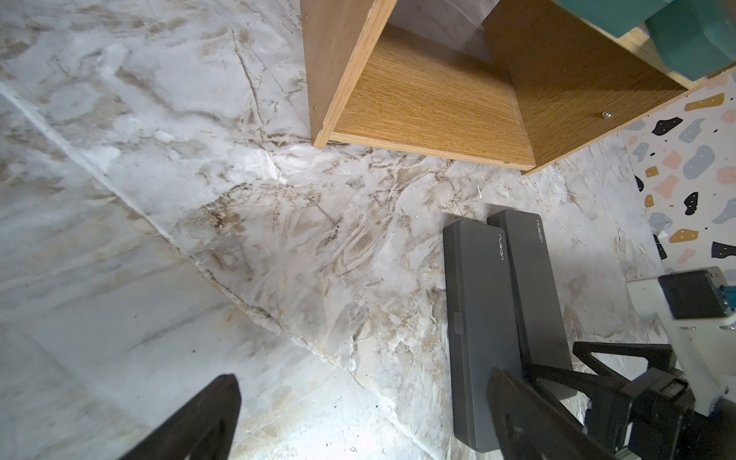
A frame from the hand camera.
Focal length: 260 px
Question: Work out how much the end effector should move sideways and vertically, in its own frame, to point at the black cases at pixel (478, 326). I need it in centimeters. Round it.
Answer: right: 11 centimeters / down: 9 centimeters

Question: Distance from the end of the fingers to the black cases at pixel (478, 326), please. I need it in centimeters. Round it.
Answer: 19 centimeters

